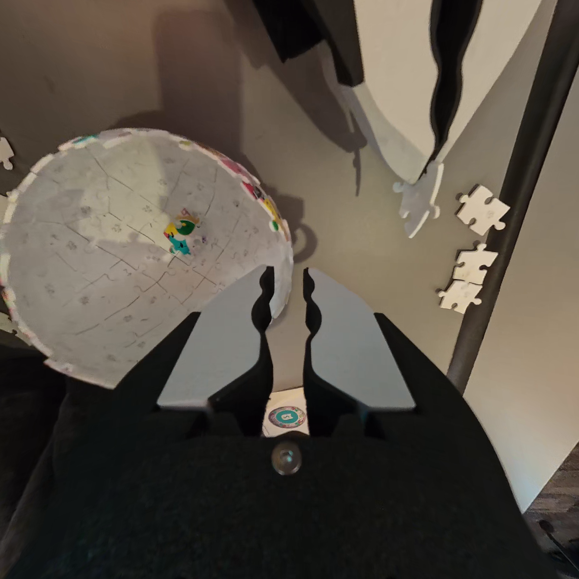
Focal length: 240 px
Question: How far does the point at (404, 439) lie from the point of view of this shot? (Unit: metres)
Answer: It's 0.056 m away.

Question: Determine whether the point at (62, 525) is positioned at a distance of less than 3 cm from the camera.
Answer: No

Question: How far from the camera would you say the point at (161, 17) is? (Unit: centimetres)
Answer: 14.1 cm or so.

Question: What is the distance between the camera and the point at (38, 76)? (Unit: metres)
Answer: Around 0.155 m.

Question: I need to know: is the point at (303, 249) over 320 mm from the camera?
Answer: No

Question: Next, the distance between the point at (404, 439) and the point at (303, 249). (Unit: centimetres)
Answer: Close to 16.2 cm.

